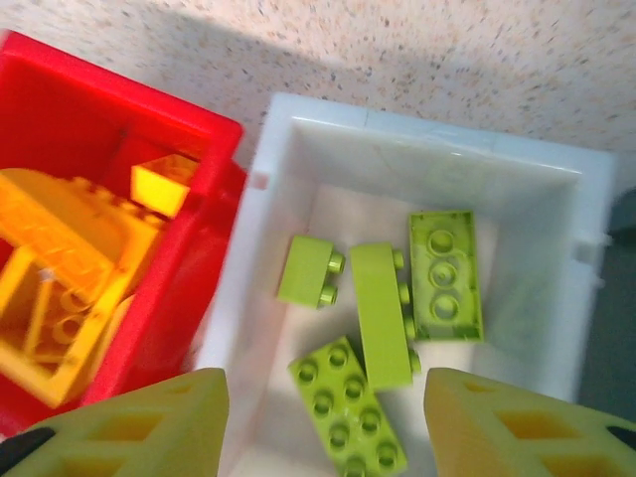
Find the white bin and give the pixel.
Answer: (427, 129)
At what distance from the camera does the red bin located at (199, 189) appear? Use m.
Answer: 0.144 m
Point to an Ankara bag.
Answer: no Ankara bag in this image
